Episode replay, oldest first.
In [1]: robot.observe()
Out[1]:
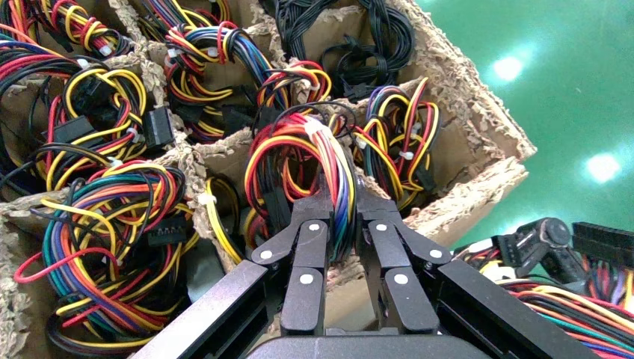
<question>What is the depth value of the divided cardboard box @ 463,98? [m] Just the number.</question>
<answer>0.234</answer>
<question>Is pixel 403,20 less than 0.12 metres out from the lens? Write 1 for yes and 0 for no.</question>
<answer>0</answer>
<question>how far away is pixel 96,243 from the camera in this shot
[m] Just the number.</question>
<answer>0.160</answer>
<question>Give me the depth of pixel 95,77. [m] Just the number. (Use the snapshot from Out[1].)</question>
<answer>0.183</answer>
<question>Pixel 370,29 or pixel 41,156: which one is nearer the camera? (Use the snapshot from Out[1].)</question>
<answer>pixel 41,156</answer>
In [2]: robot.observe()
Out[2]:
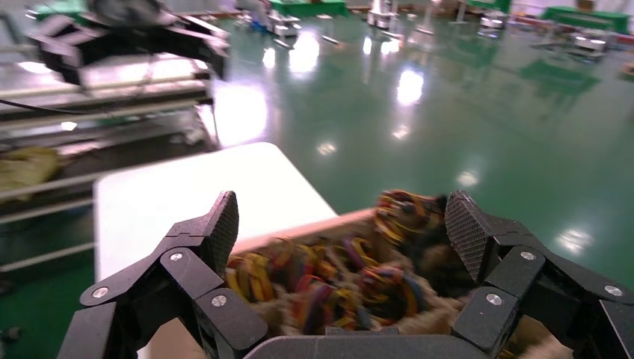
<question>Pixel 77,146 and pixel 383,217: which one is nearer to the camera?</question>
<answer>pixel 383,217</answer>
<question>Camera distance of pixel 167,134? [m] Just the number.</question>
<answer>1.808</answer>
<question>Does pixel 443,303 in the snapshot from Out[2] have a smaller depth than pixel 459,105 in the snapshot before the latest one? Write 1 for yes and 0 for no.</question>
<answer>0</answer>
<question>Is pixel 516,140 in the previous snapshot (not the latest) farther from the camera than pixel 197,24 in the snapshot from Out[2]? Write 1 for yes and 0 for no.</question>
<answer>0</answer>
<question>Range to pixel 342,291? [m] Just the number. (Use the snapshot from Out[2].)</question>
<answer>0.411</answer>
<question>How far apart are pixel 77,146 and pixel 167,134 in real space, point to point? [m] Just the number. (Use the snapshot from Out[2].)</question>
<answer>0.430</answer>
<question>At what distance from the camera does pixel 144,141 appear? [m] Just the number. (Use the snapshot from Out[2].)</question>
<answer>1.738</answer>
